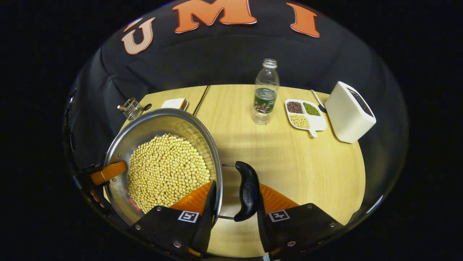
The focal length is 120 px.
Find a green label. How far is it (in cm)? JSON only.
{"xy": [262, 104], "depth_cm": 27.0}
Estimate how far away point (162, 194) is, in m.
0.15
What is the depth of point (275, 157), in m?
0.28
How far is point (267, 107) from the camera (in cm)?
27.5
